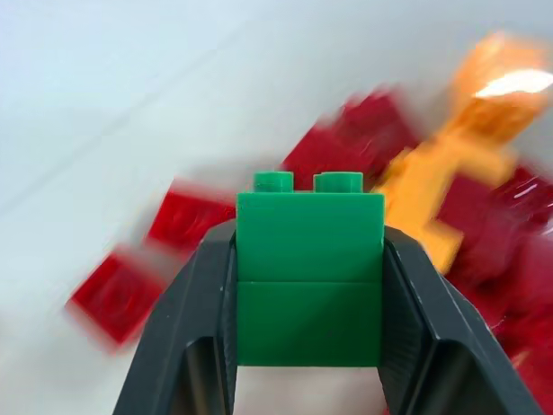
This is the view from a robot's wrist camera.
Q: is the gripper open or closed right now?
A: closed around something
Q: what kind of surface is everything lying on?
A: a plain whitish surface
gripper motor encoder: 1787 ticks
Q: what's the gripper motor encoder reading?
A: the gripper motor encoder reads 1787 ticks.
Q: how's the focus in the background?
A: pretty blurry
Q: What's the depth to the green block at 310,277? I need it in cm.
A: around 7.6 centimetres
